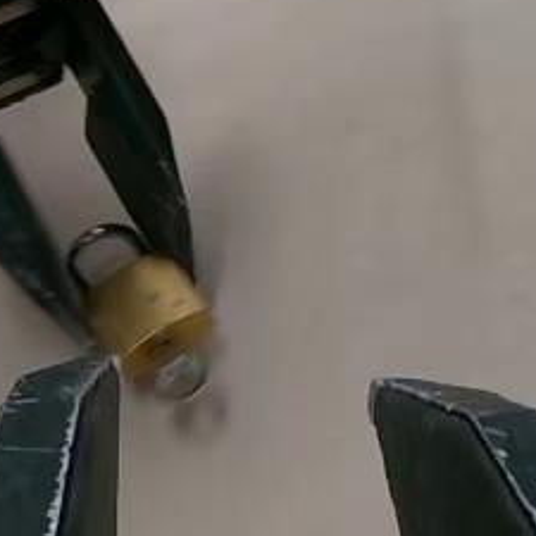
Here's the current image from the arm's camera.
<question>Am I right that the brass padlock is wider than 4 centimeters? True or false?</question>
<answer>False</answer>
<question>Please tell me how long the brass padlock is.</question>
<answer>4.4 centimeters</answer>
